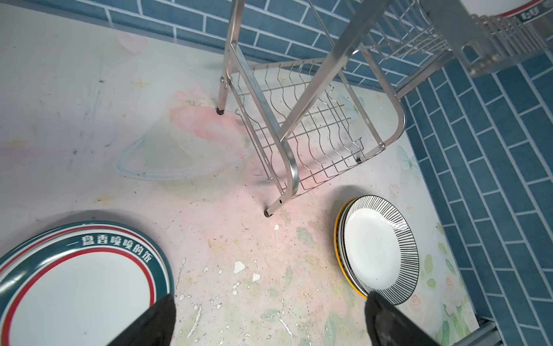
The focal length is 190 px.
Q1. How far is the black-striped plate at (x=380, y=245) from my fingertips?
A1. Approximately 42.5 cm

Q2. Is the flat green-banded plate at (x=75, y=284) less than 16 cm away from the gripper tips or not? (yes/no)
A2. No

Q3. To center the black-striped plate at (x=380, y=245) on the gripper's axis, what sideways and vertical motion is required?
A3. Right: 24.7 cm / down: 22.0 cm

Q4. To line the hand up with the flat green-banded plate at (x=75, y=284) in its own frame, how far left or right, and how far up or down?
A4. Left: 24.8 cm / down: 12.7 cm

